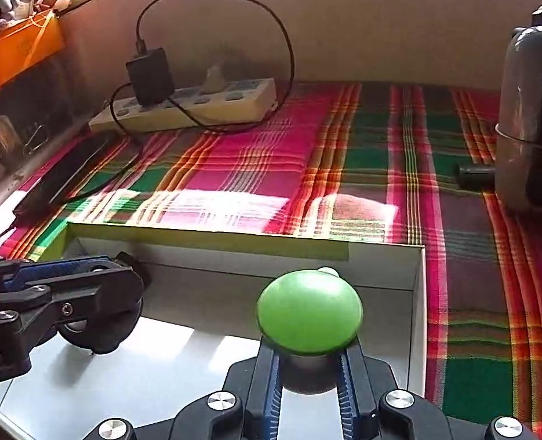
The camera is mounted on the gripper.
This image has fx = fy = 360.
Prompt: How far off is pixel (521,4) from whoever took this picture?
Response: Estimated at 0.285 m.

Prompt: In this picture, how far from the camera is pixel (356,232)?
Response: Close to 0.227 m.

Prompt: the depth at pixel (215,319)?
Response: Close to 0.192 m.

Prompt: Distance from camera: which is greater, pixel (157,204) or pixel (407,314)?
Response: Looks like pixel (157,204).

Prompt: How far away from the viewer does pixel (280,430) sit?
Response: About 0.140 m.

Prompt: What's the z-distance of pixel (7,324) from the camera?
Response: Estimated at 0.080 m.

Prompt: How far do you reckon pixel (356,232) is from pixel (407,314)?
Response: roughly 0.071 m

